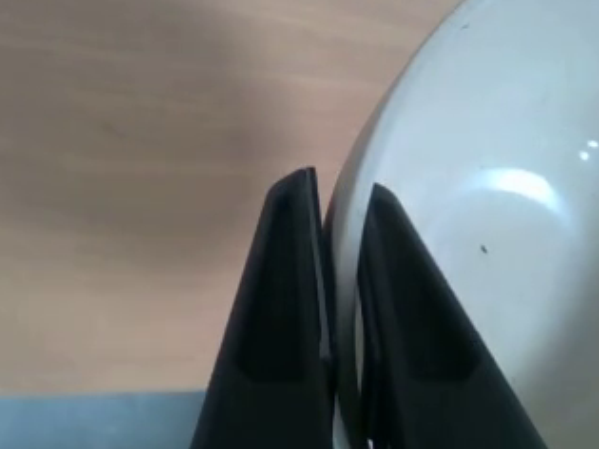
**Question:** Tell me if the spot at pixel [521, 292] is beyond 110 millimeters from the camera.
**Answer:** yep

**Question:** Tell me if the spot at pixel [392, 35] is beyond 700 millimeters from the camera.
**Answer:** nope

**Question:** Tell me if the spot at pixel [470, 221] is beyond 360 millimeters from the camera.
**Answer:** nope

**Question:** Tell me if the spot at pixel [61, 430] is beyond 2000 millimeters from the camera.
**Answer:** nope

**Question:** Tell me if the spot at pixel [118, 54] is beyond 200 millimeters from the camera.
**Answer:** yep

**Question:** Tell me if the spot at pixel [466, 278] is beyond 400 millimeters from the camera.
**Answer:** nope

